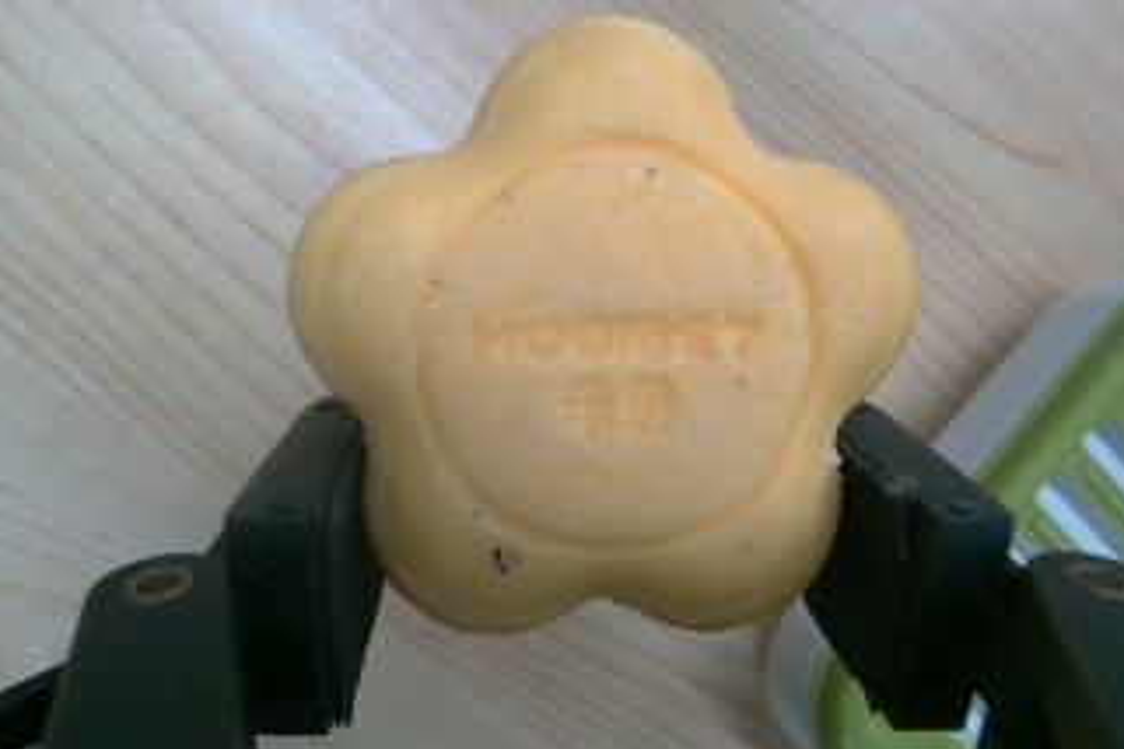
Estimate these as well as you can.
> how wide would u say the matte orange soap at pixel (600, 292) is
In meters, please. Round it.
0.06
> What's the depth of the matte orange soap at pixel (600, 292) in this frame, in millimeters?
68
